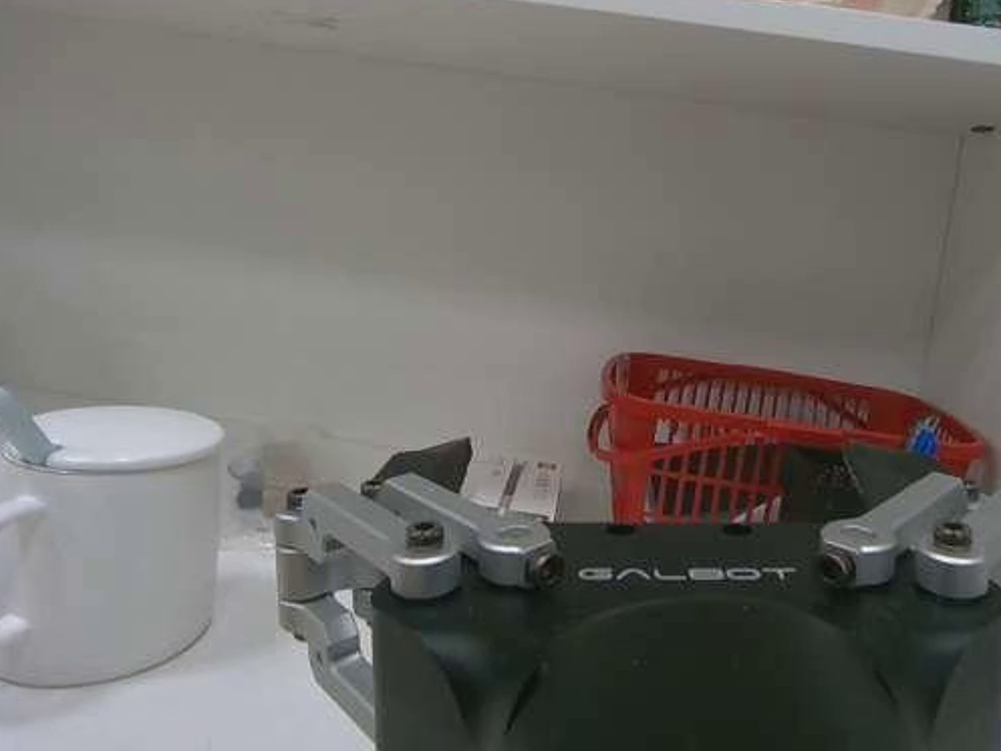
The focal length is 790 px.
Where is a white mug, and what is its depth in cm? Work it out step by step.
Pixel: (97, 532)
Opposite edges: (105, 407), (105, 681)
Span in pixels = 681 - 407 = 274 px
Real span ≈ 11.8 cm
Distance from the camera = focal length × real span / span in pixels = 790 × 11.8 / 274 = 34.0 cm
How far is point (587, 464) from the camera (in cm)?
66.0
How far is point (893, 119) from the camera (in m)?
0.59
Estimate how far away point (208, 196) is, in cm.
66.7
